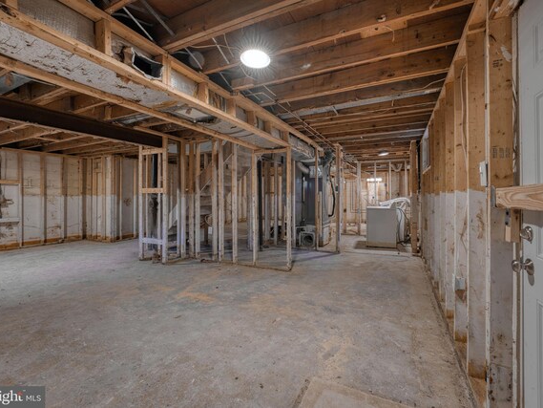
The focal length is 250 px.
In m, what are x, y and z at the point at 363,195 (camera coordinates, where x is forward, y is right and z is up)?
(11.22, 4.18, 0.39)

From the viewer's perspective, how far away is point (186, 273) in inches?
155

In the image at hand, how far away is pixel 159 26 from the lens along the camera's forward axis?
2.01 metres

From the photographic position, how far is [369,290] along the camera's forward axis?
10.1ft

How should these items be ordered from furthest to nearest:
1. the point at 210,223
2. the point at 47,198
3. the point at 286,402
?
the point at 47,198 > the point at 210,223 > the point at 286,402

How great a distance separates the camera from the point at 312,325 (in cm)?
227

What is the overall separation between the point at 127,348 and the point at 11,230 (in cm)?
630

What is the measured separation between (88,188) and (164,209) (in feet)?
14.5

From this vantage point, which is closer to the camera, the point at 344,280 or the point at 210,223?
the point at 344,280

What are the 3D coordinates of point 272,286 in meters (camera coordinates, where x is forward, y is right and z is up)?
(3.31, 0.02, -1.08)

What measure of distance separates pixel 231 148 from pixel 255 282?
233cm

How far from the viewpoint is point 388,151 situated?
644 cm

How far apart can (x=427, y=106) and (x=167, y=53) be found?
3.16 metres

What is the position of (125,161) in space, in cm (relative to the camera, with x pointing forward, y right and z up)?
(735, -409, 118)

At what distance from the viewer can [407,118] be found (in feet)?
12.6

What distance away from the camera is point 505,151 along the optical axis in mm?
1156

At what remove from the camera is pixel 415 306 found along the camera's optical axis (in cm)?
261

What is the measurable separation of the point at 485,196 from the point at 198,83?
2441 mm

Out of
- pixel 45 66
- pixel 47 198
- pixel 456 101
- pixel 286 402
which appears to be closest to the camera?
pixel 286 402

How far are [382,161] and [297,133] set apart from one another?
5.00 meters

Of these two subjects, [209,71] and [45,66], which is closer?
[45,66]

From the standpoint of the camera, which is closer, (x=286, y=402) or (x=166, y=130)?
(x=286, y=402)

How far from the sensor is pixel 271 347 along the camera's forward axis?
1.96 metres
